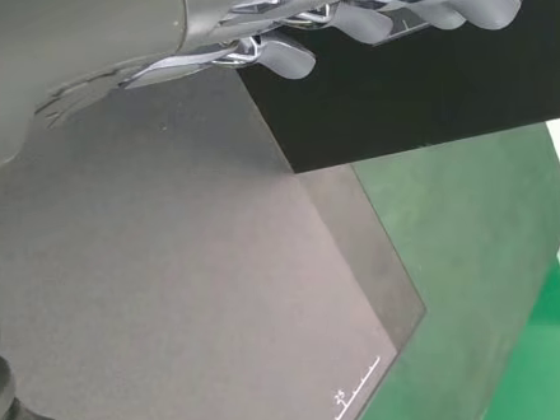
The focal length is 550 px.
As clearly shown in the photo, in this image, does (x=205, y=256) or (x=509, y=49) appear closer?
(x=509, y=49)

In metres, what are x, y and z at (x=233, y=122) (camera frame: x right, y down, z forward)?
(-0.022, -0.044, 0.279)

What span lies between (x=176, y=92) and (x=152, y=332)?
107 mm

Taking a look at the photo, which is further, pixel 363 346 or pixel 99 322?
pixel 363 346

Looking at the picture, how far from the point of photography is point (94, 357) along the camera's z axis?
0.220 m

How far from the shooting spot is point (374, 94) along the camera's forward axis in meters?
0.236

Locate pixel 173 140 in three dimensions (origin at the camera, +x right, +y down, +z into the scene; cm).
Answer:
(-4.7, -3.2, 25.5)

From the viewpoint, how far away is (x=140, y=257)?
238mm

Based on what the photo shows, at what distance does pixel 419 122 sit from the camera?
9.02 inches

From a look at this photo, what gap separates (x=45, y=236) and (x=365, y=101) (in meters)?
0.138

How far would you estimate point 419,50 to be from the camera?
8.20 inches

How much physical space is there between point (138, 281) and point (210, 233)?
0.041m

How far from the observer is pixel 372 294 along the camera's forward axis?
0.334 meters

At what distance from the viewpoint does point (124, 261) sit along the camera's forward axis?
23.3 cm

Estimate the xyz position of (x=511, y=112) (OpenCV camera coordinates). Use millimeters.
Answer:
(88, -37, 198)

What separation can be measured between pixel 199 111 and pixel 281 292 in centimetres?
9.9

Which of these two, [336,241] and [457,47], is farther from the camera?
[336,241]

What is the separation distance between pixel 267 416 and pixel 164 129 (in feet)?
0.467

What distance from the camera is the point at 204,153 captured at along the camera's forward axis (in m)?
0.266

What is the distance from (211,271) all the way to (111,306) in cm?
4.9

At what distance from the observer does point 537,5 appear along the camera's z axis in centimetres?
16.9
